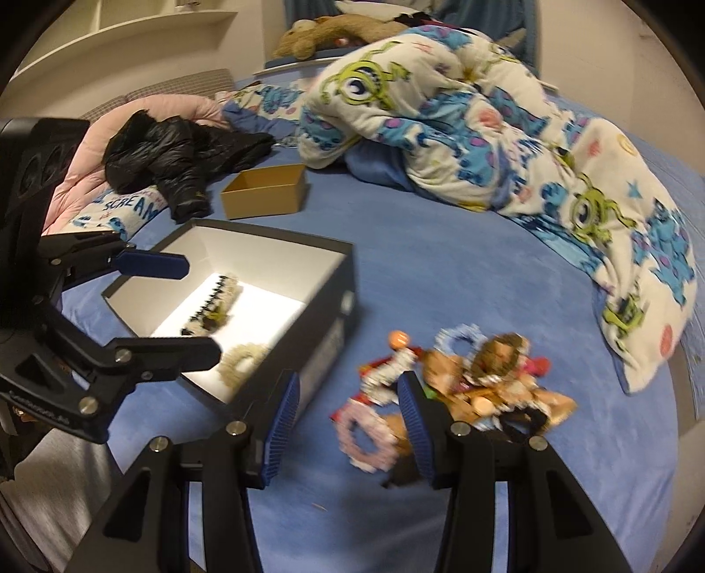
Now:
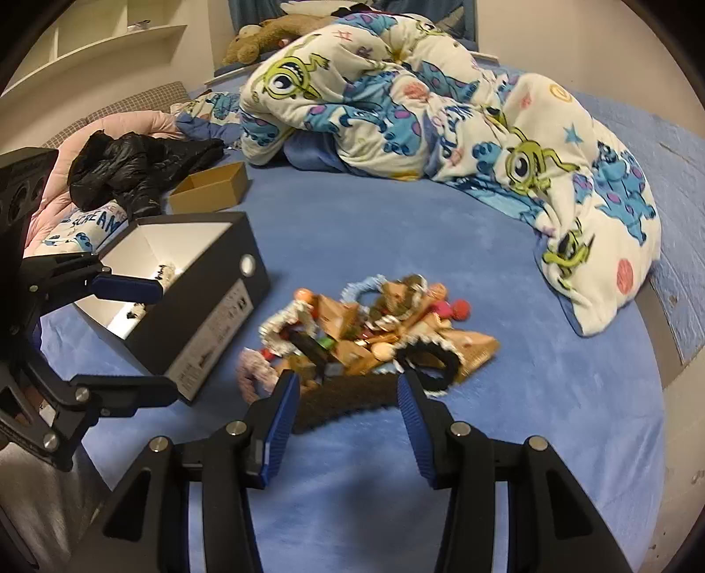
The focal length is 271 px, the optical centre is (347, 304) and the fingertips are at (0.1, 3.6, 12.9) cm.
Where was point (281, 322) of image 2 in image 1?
[392, 375]
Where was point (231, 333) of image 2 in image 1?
[322, 375]
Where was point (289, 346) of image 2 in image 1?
[390, 394]
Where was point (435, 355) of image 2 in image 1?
[528, 414]
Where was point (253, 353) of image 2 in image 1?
[357, 404]
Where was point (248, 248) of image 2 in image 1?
[350, 283]
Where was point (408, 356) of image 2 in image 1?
[508, 415]
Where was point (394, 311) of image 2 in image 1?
[498, 370]
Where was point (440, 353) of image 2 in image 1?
[535, 413]
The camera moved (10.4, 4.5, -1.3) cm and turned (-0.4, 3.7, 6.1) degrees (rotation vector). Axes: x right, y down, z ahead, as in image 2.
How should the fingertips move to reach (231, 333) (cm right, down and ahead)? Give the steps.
Same point in image 1: (322, 375)
Lens distortion: too large to triangulate
Estimated depth ≈ 31.0 cm
Right of the camera ≈ -14.3 cm
Down from the camera ≈ 3.6 cm
Offset = (right, down, depth) − fingertips = (-14.3, 3.6, 31.0) − (0.1, 3.6, 12.9) = (-14.4, 0.0, 18.1) cm
Is that point where the fingertips would close? no
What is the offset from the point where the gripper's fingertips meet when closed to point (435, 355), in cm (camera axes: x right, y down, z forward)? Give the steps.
Same point in image 1: (528, 414)
Lens distortion: too large to triangulate
Estimated depth ≈ 23.1 cm
Right of the camera ≈ 7.9 cm
Down from the camera ≈ 4.6 cm
Offset = (right, down, depth) − fingertips = (7.9, 4.6, 23.1) − (0.1, 3.6, 12.9) = (7.8, 1.0, 10.2) cm
Is that point where the fingertips would close? no
